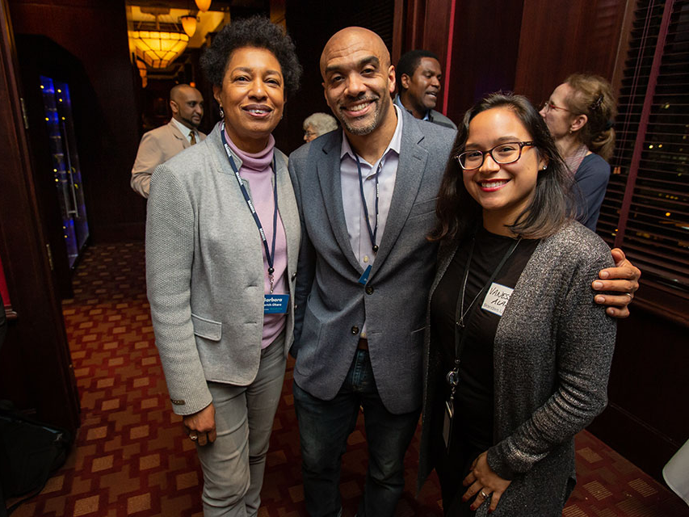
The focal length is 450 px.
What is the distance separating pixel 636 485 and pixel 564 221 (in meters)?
1.89

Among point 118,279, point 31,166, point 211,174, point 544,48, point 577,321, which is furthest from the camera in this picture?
point 118,279

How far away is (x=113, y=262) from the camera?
5759 millimetres

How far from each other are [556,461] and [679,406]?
144 centimetres

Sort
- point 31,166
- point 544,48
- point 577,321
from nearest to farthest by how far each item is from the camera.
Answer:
point 577,321
point 31,166
point 544,48

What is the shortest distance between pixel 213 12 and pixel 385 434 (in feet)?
28.9

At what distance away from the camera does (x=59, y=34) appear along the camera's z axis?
19.6ft

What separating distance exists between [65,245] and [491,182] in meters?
4.39

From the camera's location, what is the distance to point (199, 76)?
1102cm

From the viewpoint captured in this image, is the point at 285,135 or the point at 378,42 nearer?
the point at 378,42

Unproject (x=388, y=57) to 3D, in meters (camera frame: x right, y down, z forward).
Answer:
(0.15, -0.69, 1.53)

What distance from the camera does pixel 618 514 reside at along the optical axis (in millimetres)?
2021

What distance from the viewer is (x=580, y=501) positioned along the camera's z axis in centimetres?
209

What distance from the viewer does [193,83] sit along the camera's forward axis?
11734 mm

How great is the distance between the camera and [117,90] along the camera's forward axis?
6.33 m

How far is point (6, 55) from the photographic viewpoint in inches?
78.7

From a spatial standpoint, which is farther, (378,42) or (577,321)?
(378,42)

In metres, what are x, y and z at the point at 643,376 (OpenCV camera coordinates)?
(1.58, 0.62, 2.32)

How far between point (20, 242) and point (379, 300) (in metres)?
1.80

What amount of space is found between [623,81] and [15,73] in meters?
3.09

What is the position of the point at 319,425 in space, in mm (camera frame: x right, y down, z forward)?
(-92, 623, 1674)

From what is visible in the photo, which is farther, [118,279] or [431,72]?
[118,279]

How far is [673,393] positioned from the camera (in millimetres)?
2174
